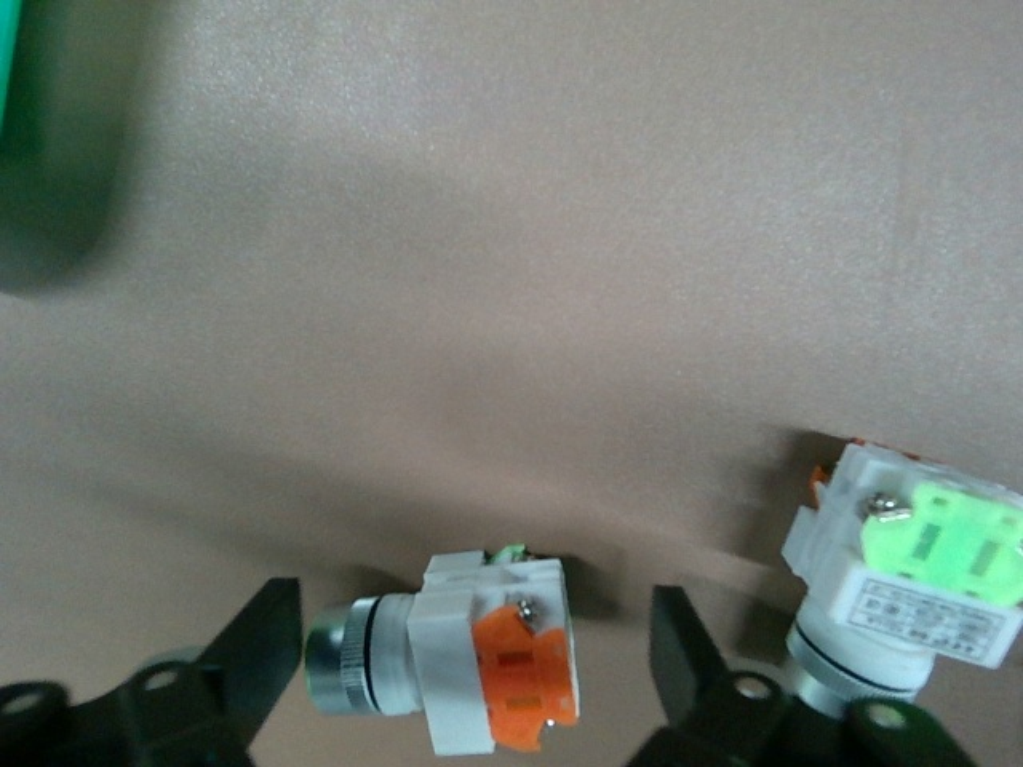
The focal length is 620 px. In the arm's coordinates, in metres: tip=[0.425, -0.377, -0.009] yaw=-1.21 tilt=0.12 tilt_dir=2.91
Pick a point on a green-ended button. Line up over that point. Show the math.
Green-ended button: at (956, 544)
Where the gripper would land: (477, 624)
Offset right in the image ≈ 0.100 m
Offset up in the image ≈ 0.037 m
Image right, in the arm's axes = (cos(yaw), sin(yaw)) = (cos(-1.21), sin(-1.21)) = (0.353, -0.936)
Image up, in the arm's axes = (-sin(yaw), cos(yaw)) = (0.936, 0.353)
Move = offset right · image right + offset up · image up = 0.100 · (0.353, -0.936) + 0.037 · (0.936, 0.353) = (0.070, -0.081) m
Goal = tip + move = (0.425, -0.377) + (0.070, -0.081) = (0.495, -0.458) m
Length of the move = √(0.070² + (-0.081)²) = 0.107 m
Lined up to begin with (within 0.02 m)? 0.107 ≥ 0.02, so no
